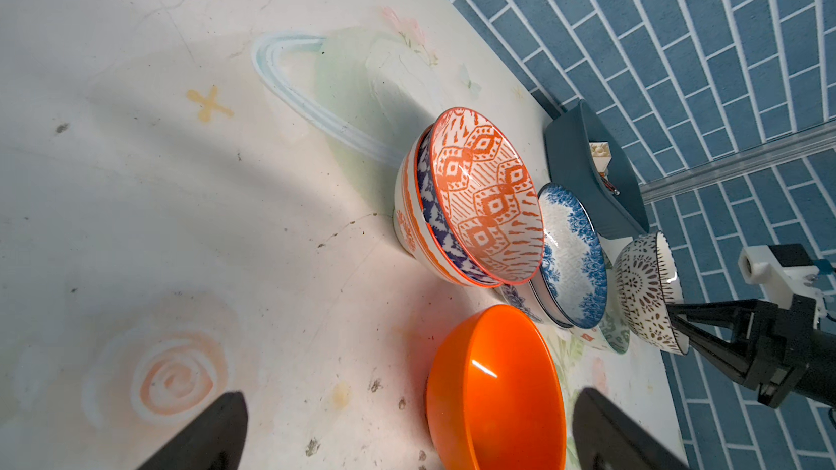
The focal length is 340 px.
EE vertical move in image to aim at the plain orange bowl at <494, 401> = Down.
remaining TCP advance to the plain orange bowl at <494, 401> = 4.0 inches.
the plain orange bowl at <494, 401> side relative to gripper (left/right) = Right.
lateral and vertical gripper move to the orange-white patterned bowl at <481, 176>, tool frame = Right 2.4 inches, down 0.8 inches.
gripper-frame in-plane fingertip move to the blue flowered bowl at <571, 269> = Right 6.1 inches, down 4.3 inches.
